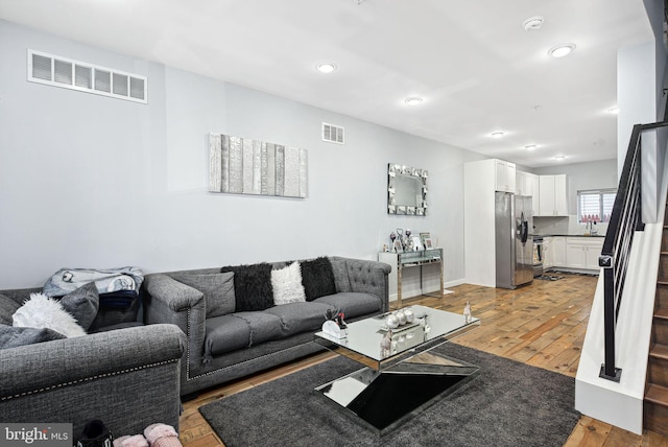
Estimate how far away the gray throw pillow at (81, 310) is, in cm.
207.6
